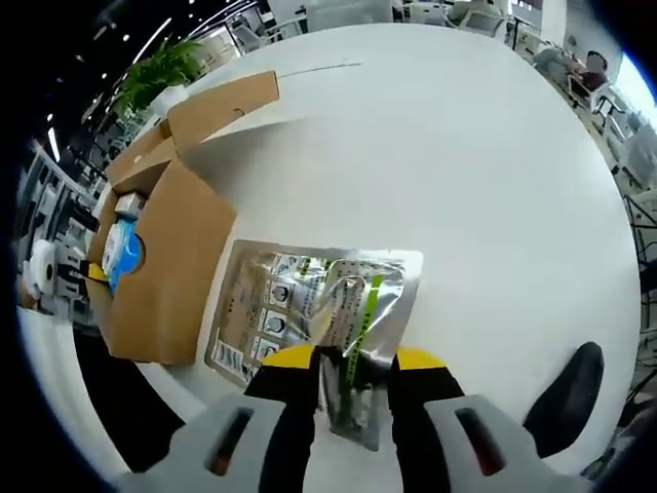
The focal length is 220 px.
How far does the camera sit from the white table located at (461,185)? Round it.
16 cm.
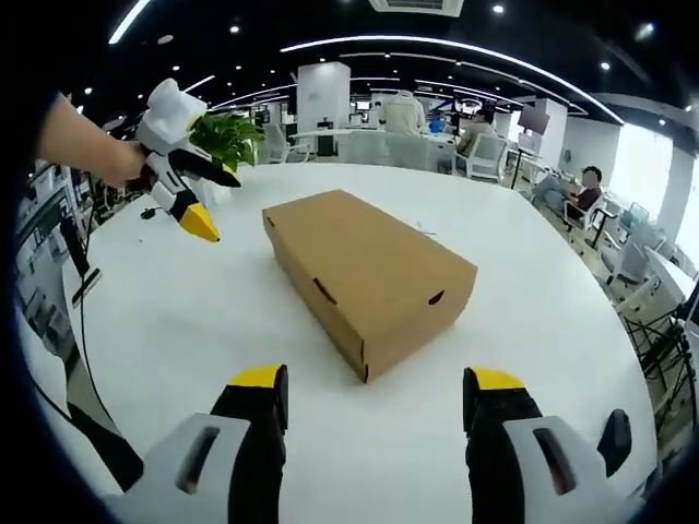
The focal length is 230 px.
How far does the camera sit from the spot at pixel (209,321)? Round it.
27 cm.
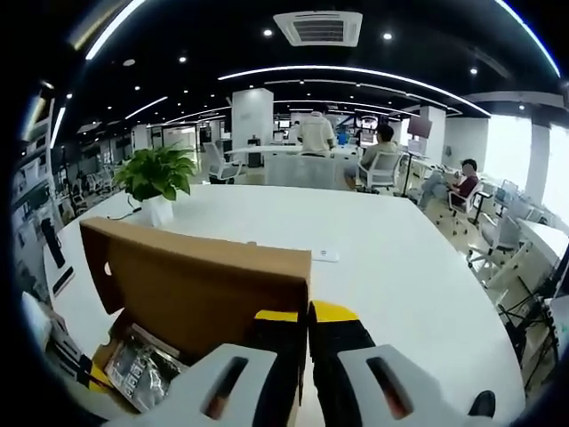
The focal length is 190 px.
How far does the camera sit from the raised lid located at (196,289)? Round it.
12 cm.
